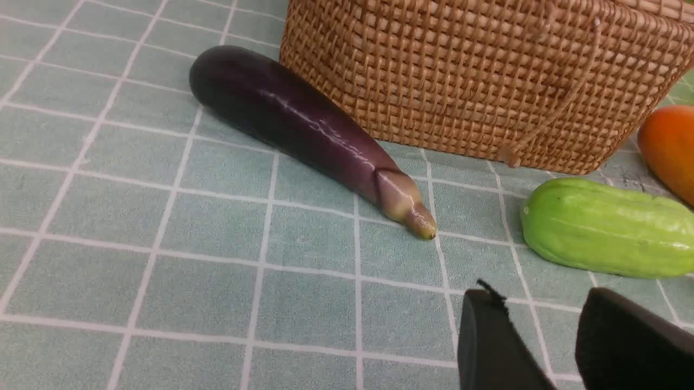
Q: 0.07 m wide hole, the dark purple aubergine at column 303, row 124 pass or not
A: Yep.
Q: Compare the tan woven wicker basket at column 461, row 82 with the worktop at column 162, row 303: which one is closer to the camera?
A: The worktop.
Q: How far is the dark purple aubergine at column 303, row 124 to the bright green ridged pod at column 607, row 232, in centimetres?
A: 17.5 cm.
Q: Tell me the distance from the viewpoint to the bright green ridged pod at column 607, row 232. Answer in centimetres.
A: 26.7 cm.
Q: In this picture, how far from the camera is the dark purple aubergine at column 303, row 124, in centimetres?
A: 26.7 cm.
